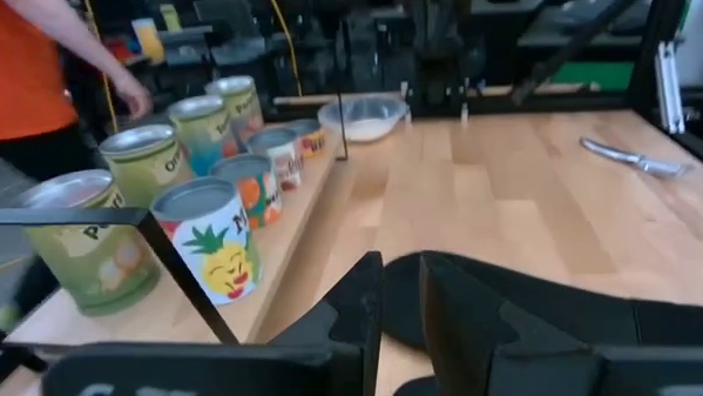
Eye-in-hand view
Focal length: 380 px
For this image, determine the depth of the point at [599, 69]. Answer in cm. Roughly 92.6 centimeters.
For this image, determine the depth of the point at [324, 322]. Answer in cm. Roughly 6.5 centimeters.
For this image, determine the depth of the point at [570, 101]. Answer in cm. Roughly 69.2 centimeters.
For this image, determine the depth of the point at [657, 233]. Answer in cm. Roughly 38.3 centimeters.
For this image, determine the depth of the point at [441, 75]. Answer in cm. Roughly 70.8 centimeters.
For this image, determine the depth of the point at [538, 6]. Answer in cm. Roughly 101.8 centimeters.
